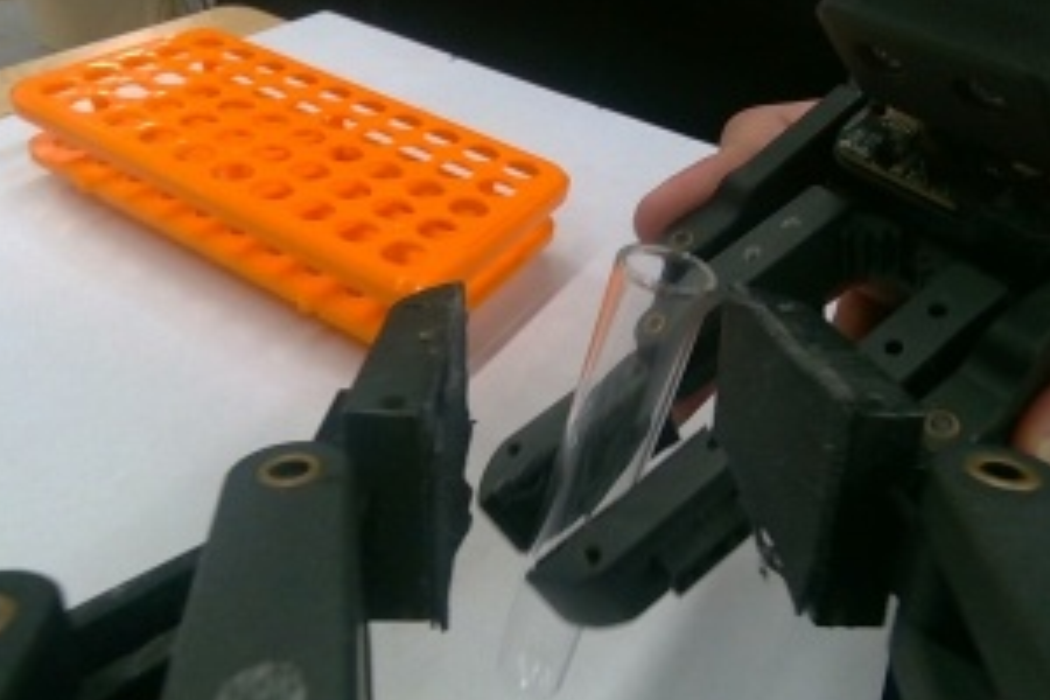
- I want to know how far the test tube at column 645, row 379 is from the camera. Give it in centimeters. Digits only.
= 11.2
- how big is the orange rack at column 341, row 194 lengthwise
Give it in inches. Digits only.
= 9.6
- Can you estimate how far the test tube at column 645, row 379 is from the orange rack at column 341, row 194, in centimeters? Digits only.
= 24.2
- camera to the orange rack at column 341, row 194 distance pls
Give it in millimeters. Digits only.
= 324
